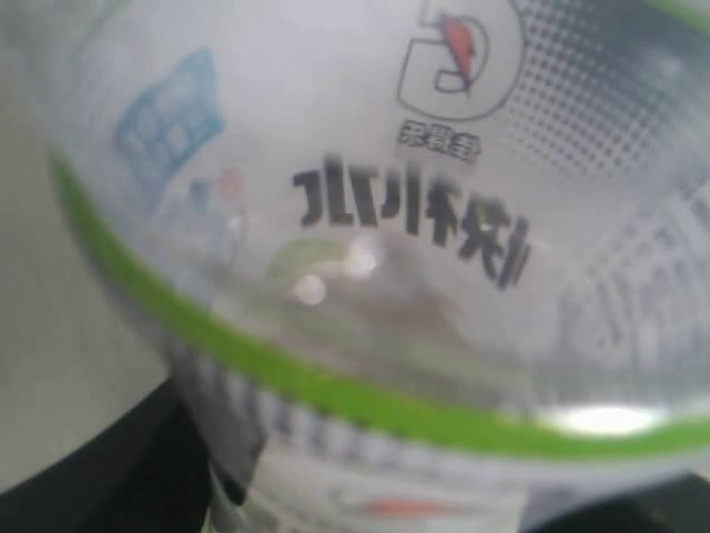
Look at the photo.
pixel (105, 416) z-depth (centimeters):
15.1
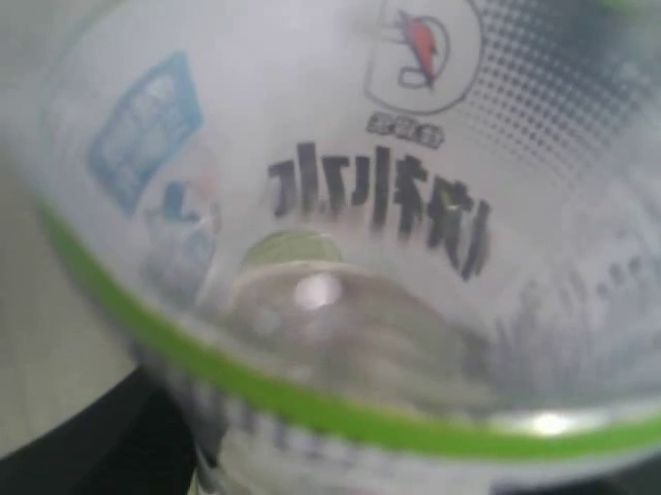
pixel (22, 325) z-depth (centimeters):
15.4
